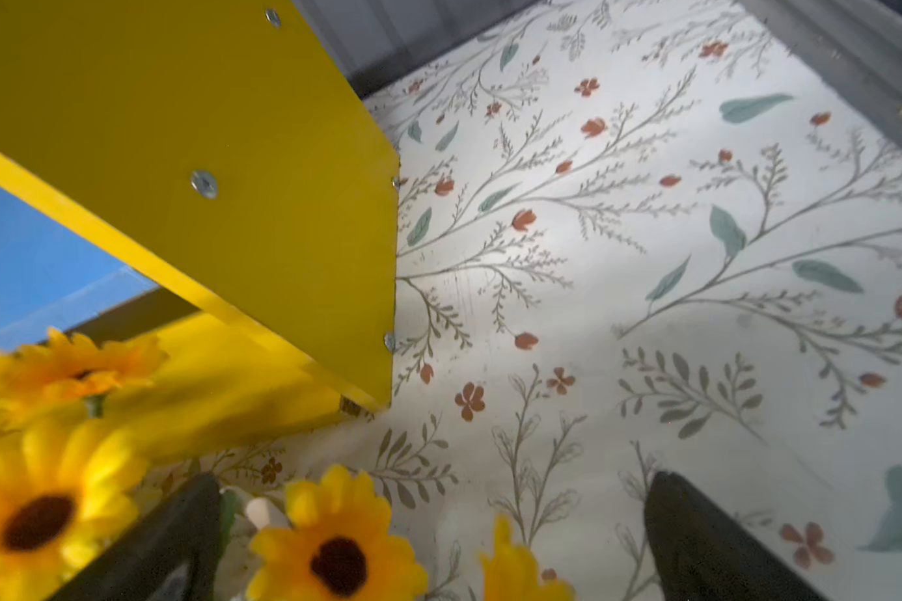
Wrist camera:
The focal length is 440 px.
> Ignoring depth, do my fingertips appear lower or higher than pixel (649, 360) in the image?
lower
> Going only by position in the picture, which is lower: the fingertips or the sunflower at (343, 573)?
the sunflower at (343, 573)
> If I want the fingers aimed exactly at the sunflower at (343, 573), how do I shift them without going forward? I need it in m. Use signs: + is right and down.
-0.021, 0.014
